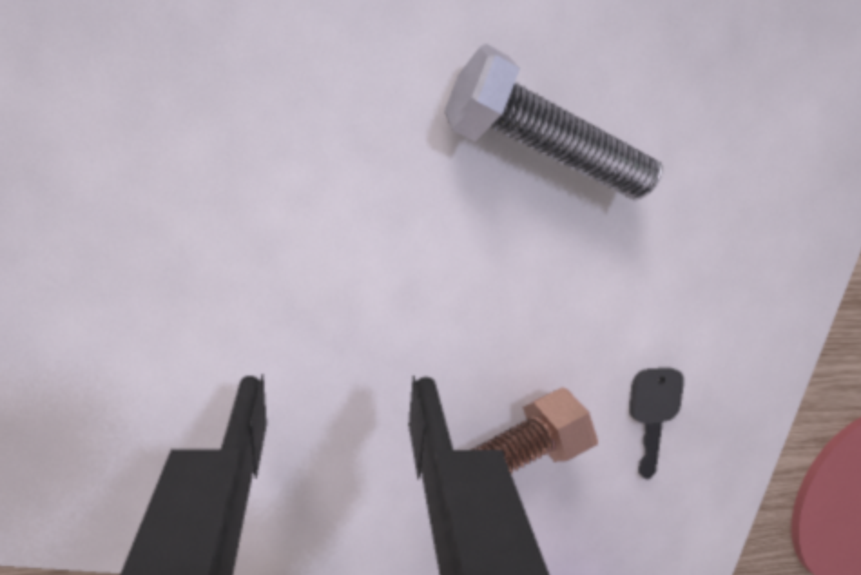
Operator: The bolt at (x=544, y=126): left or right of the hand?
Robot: right
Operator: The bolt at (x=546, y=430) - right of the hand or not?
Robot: yes
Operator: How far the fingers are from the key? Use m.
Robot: 0.150
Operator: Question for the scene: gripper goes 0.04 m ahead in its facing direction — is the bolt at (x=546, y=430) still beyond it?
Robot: no
